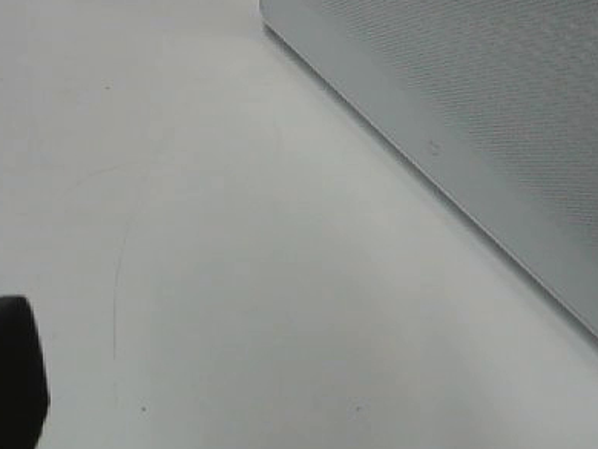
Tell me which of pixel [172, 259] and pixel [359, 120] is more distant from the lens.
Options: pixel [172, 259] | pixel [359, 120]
pixel [359, 120]
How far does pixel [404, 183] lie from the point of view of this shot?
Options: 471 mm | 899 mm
471 mm
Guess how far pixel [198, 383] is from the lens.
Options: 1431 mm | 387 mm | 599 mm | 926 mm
387 mm
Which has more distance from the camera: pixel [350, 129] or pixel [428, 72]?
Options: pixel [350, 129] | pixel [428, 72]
pixel [350, 129]
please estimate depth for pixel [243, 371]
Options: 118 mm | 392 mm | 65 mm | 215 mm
392 mm
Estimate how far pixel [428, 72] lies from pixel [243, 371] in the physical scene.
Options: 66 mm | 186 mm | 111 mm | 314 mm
186 mm
